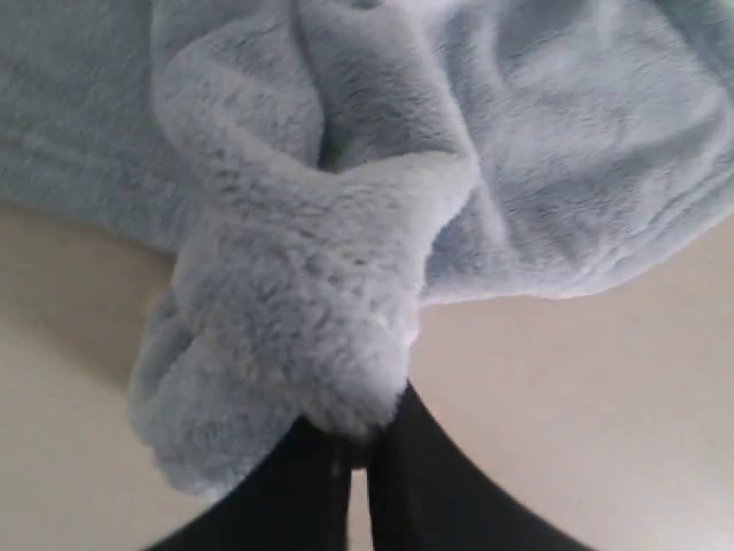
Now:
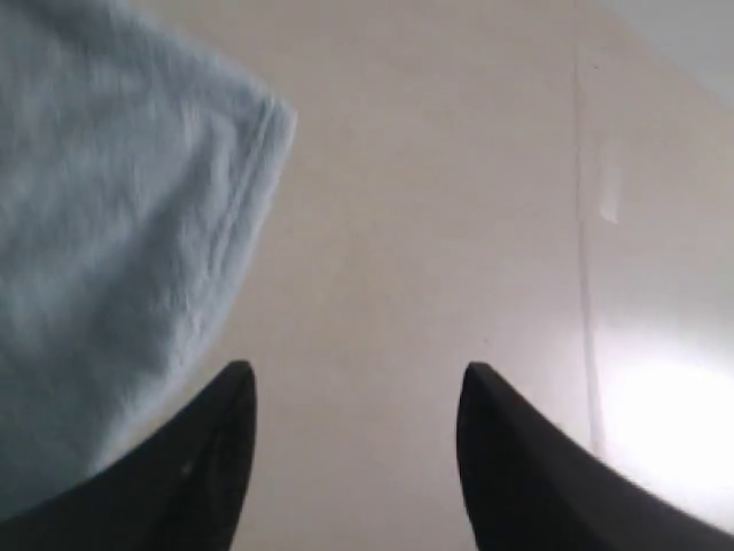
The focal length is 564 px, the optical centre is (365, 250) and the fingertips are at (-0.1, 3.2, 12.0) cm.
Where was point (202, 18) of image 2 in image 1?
out of view
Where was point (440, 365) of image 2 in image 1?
out of view
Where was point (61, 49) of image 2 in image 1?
out of view
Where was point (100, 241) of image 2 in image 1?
[583, 137]
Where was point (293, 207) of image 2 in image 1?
out of view
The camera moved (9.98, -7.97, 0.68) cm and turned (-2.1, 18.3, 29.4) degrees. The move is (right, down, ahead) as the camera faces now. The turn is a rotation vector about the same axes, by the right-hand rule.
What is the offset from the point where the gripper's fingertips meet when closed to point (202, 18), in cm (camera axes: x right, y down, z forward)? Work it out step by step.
Same point in image 1: out of view, so can't triangulate
Depth by eye ≈ 29.6 cm
Right of the camera ≈ -8.5 cm
Down from the camera ≈ -12.0 cm
Offset = (right, down, depth) - fingertips = (-8.5, -12.0, 29.6) - (-0.1, 3.2, 12.0) = (-8.4, -15.2, 17.6) cm
Between the fingers? no
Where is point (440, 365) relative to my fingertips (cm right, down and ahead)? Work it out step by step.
Same point in image 1: out of view, so can't triangulate
Depth by eye ≈ 35.8 cm
Right of the camera = (x - centre x) × depth / focal length = (440 - 365) × 35.8 / 564 = 4.8 cm
Down from the camera = (y - centre y) × depth / focal length = (365 - 250) × 35.8 / 564 = 7.3 cm
Offset = (right, down, depth) - fingertips = (4.8, 7.3, 35.8) - (-0.1, 3.2, 12.0) = (4.9, 4.1, 23.8) cm
Between the fingers? no
